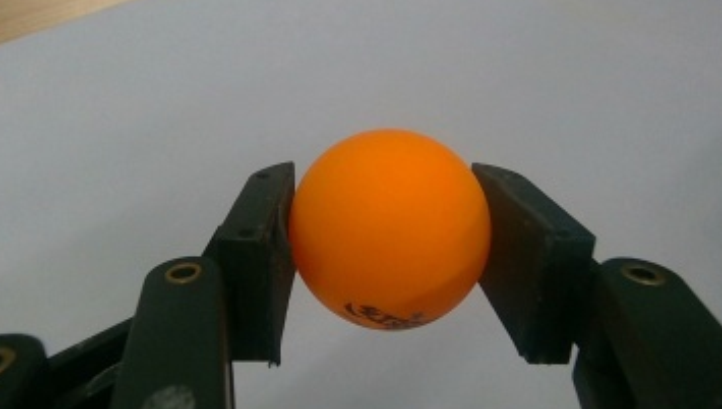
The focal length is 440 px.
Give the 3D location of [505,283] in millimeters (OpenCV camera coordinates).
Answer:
(28, 16, 89)

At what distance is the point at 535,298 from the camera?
0.258 ft

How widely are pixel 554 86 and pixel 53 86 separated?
0.969ft

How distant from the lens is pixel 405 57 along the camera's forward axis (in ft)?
0.914

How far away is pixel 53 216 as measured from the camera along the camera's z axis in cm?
19.1

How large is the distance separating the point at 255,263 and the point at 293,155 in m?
0.159

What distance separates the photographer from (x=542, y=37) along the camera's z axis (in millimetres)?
312

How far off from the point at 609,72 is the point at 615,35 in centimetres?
4.2

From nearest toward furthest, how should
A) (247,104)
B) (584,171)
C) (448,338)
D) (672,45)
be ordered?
(448,338)
(247,104)
(584,171)
(672,45)

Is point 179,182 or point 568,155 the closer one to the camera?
point 179,182

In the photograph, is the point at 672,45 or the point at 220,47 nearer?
the point at 220,47

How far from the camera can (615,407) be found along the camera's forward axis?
6.8 centimetres

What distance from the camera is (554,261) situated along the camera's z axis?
0.248 feet

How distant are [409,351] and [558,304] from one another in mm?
123

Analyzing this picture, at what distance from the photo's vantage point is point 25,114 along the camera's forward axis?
0.696ft

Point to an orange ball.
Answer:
[389,228]

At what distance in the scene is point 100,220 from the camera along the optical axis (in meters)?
0.194

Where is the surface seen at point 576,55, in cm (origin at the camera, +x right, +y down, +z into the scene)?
(14.8, -10.2, 30.8)
